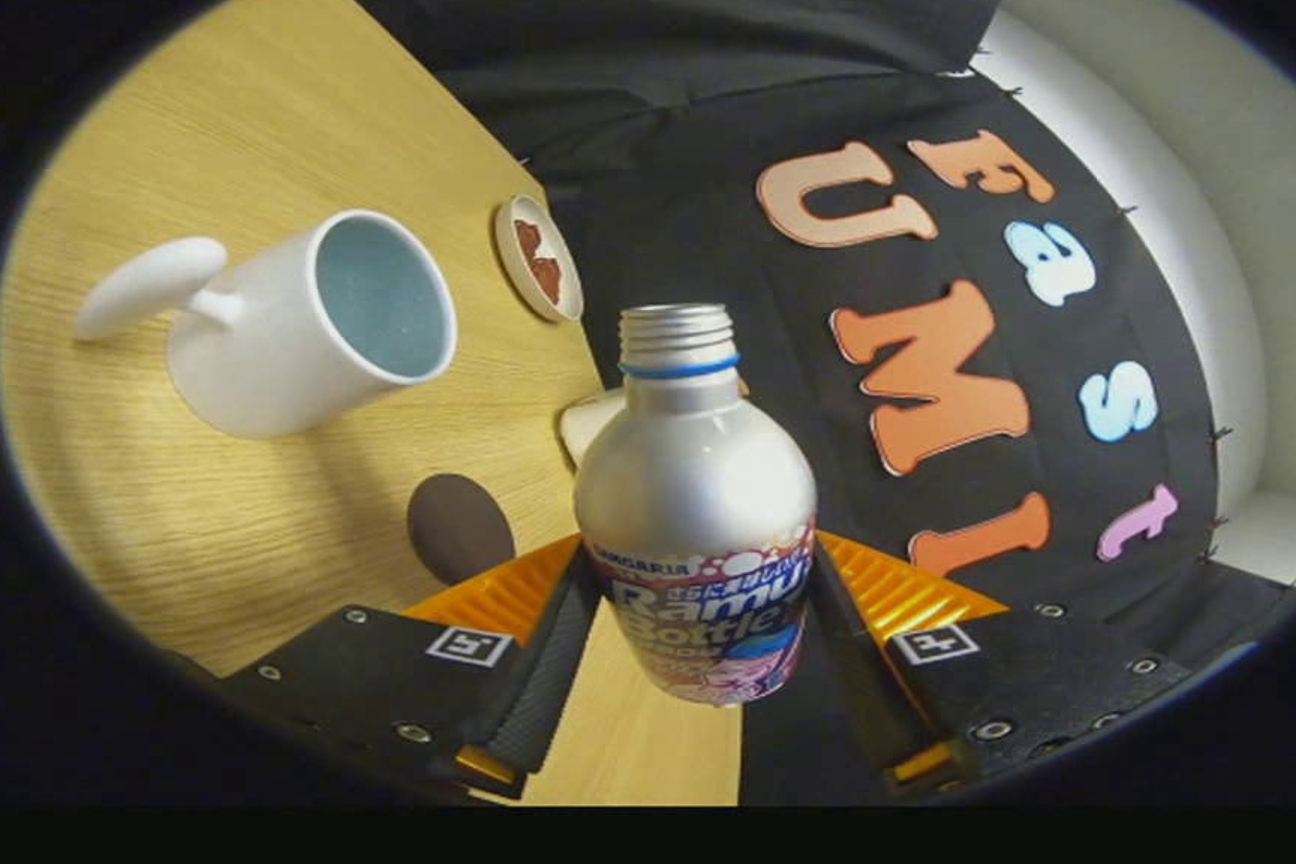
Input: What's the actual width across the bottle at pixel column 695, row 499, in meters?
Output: 0.059 meters
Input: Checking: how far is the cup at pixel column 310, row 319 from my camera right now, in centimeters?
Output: 9.2 centimeters
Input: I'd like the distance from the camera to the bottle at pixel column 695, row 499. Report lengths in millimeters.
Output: 102 millimeters
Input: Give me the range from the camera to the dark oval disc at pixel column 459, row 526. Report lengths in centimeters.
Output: 25.2 centimeters
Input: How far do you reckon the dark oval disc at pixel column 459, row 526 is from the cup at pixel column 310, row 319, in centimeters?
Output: 20.5 centimeters
